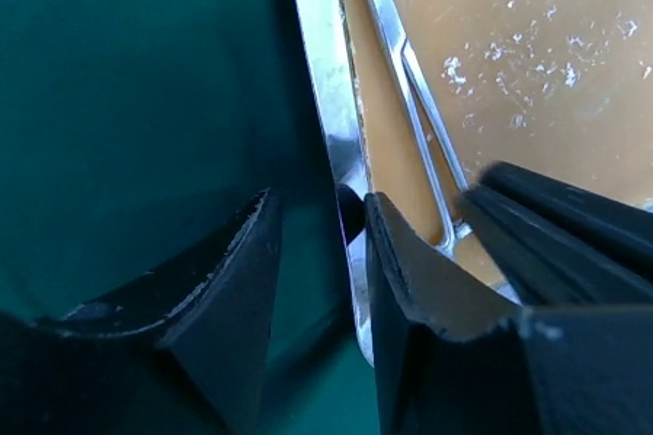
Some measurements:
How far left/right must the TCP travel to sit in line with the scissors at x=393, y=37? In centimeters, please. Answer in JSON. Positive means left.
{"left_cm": -1.8}
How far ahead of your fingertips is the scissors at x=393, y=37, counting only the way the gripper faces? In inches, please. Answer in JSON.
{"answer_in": 1.4}
